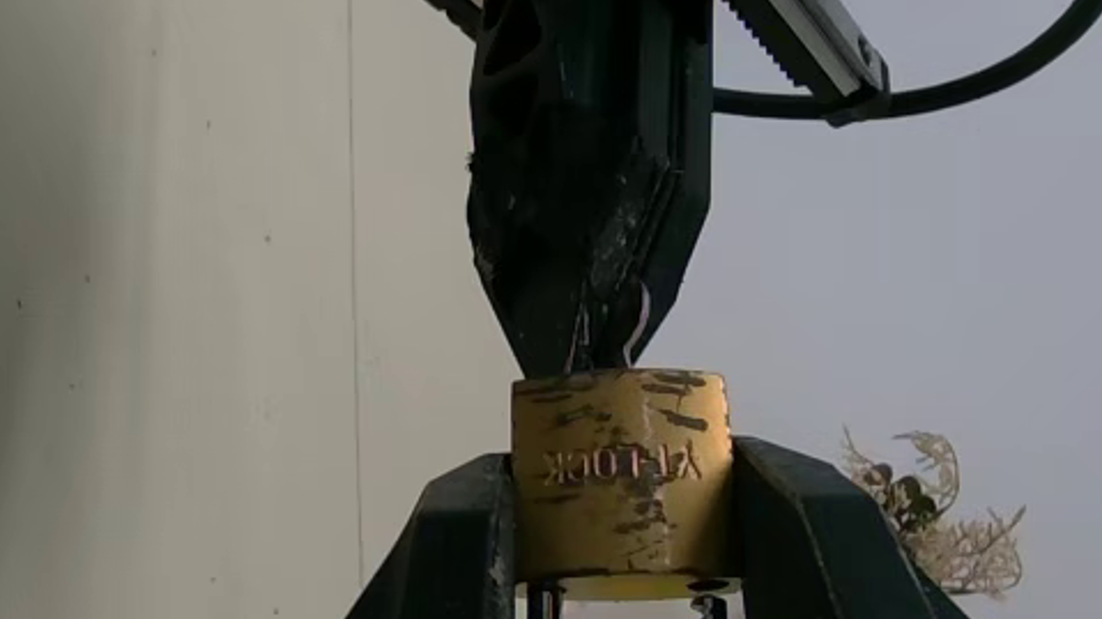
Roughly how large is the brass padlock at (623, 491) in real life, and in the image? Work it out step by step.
Actual span ≈ 2.4 cm
Opposite edges: (619, 371), (627, 598)
Span in the image = sqrt((627 - 619)^2 + (598 - 371)^2) = 227 px
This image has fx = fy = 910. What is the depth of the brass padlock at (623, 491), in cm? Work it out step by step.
Depth = focal length * actual span / span in the image = 910 * 2.4 / 227 = 9.6 cm
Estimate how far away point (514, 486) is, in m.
0.097
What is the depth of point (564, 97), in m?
0.110
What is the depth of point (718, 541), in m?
0.092
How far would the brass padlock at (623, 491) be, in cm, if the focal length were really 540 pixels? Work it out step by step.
Depth = focal length * actual span / span in the image = 540 * 2.4 / 227 = 5.7 cm
